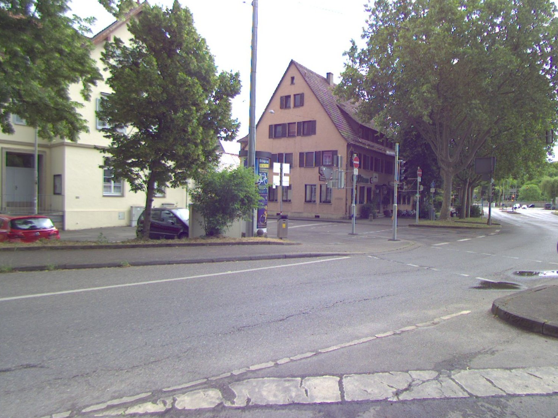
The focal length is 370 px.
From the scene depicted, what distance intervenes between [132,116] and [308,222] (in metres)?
16.9

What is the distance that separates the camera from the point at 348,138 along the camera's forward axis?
3204 centimetres

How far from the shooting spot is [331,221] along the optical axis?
89.4 feet

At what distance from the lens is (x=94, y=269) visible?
7.80 metres

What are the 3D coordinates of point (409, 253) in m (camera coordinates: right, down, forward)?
(3.95, 1.30, 10.95)

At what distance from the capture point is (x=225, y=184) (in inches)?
474

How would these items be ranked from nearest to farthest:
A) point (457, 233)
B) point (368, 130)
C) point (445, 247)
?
point (445, 247)
point (457, 233)
point (368, 130)

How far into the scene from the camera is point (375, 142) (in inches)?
1522

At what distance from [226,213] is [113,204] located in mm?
13684

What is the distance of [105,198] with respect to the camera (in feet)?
74.7

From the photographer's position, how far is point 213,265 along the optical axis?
8.51 m

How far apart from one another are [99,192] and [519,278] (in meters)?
21.7

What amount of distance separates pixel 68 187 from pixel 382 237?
17154 millimetres

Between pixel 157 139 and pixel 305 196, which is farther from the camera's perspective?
pixel 305 196

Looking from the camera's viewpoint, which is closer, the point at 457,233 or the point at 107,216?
the point at 457,233

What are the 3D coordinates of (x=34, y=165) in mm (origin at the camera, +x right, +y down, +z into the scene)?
(-14451, -2483, 23176)

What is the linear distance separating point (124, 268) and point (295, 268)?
3639mm

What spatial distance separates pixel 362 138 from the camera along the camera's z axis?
35.8m

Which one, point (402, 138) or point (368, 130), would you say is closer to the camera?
point (402, 138)

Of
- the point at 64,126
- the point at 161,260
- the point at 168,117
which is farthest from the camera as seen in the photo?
the point at 64,126

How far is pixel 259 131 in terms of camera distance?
37.7 m

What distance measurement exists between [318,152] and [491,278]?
87.3 ft

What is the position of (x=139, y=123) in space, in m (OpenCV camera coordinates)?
(-4.16, -2.48, 11.48)
